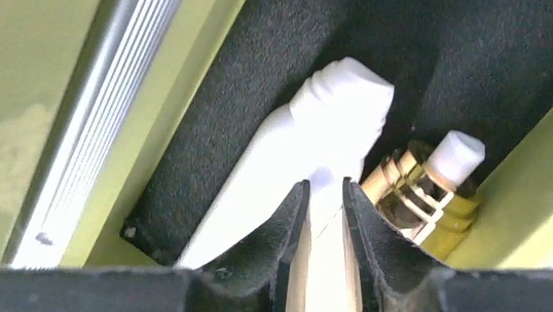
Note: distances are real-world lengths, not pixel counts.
From the spot at column 533, row 171, how far is the spot at column 467, row 35?
About 5.7 centimetres.
nearer the camera? the spot at column 284, row 96 or the spot at column 533, row 171
The spot at column 533, row 171.
Quick one: the spot at column 242, row 35 or the spot at column 274, row 178, which is farther out from the camera?
The spot at column 242, row 35.
how far is the spot at column 274, row 178 from the spot at column 467, row 33 in real life
About 9.1 centimetres.
Camera-to-spot at column 467, row 33 range?
About 16.0 centimetres.
For the spot at column 241, row 145 and the spot at column 467, row 35, whose distance to the camera is larger?
The spot at column 241, row 145.
How far apart are the spot at column 284, row 96 and the spot at column 241, row 145 in real space, point to point?
About 3.2 centimetres.
